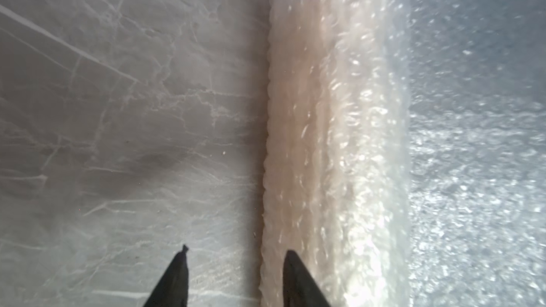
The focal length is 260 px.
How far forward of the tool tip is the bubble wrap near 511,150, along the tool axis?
10.0 cm
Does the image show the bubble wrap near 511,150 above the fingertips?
yes
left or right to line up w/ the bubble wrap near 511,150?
right
